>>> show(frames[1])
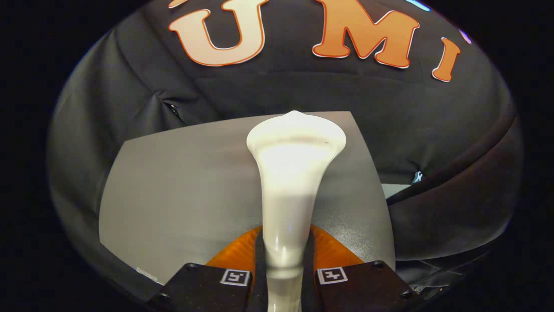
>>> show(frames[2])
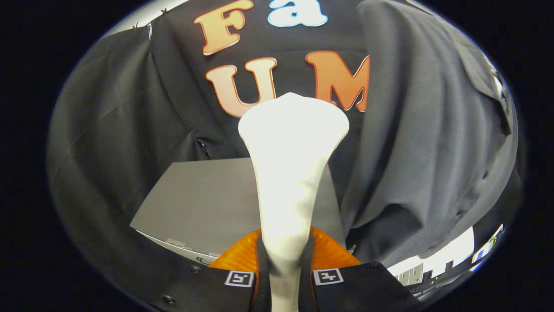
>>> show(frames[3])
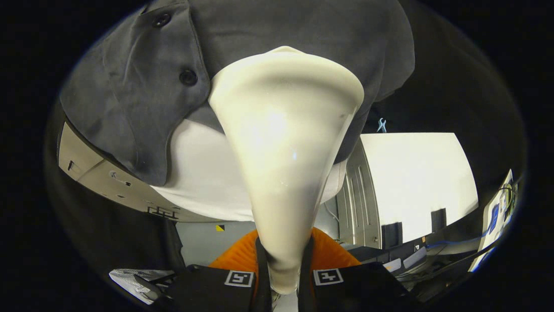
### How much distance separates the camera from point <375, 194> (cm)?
The camera is 39.1 cm from point <375, 194>.

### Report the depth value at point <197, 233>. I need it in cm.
109.8 cm, roughly.

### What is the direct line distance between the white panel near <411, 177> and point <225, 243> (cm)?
~130.8 cm

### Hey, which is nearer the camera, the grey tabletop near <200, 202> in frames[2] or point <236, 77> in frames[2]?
The grey tabletop near <200, 202> in frames[2] is in front.

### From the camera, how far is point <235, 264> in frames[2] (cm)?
Estimated at 7.5 cm.

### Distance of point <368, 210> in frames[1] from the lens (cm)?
That's 14.2 cm.

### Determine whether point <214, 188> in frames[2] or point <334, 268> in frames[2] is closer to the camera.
Closer: point <334, 268> in frames[2]

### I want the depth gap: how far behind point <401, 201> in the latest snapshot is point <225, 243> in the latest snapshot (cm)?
Point <225, 243> in the latest snapshot is 70.9 cm farther back.

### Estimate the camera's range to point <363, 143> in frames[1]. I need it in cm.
I'd estimate 19.5 cm.

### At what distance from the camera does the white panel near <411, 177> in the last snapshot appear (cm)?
Roughly 38.7 cm from the viewpoint.

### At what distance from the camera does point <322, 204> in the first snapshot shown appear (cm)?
I'd say 15.5 cm.

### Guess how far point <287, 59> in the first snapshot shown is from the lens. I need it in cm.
44.7 cm.

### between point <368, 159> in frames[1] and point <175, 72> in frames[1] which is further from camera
point <175, 72> in frames[1]

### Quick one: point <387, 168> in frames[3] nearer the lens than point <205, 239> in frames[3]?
Yes.

